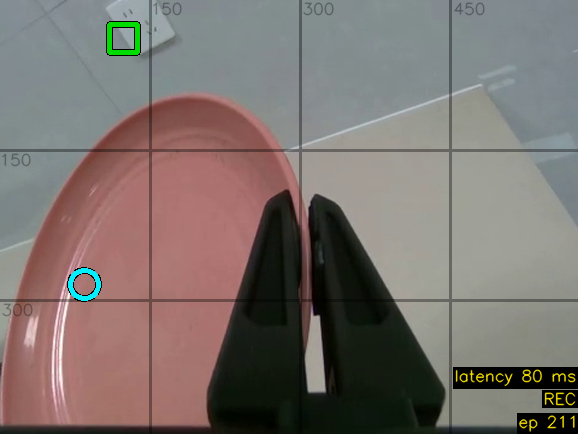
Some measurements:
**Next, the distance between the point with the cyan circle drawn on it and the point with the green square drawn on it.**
57.5 centimetres

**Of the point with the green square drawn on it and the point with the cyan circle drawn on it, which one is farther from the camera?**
The point with the green square drawn on it

